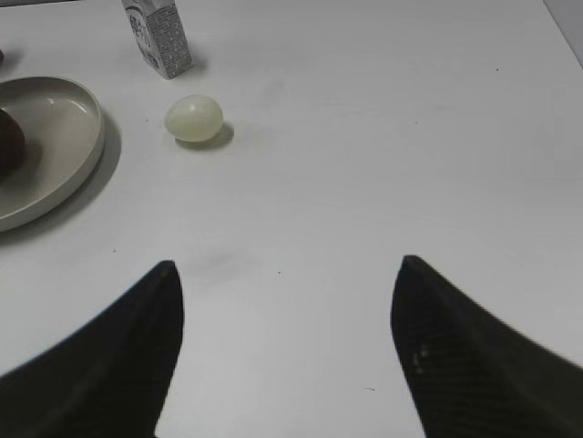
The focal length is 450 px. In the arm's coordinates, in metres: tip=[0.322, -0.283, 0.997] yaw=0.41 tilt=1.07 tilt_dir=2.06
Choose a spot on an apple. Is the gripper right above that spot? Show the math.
Apple: pixel (8, 142)
Spot straight below the gripper: (332, 433)
Offset right in the image ~ -0.278 m
Offset up in the image ~ 0.246 m
Image right, in the arm's axes = (cos(yaw), sin(yaw)) = (cos(0.41), sin(0.41)) = (0.917, 0.399)
Image up, in the arm's axes = (-sin(yaw), cos(yaw)) = (-0.399, 0.917)
Move = offset right * image right + offset up * image up = -0.278 * (0.917, 0.399) + 0.246 * (-0.399, 0.917) = (-0.353, 0.115) m
Goal = tip + move = (0.322, -0.283) + (-0.353, 0.115) = (-0.031, -0.168) m
Distance to move = sqrt((-0.353)**2 + 0.115**2) = 0.371 m
Lined up (within 0.02 m)? 0.371 >= 0.02, so no
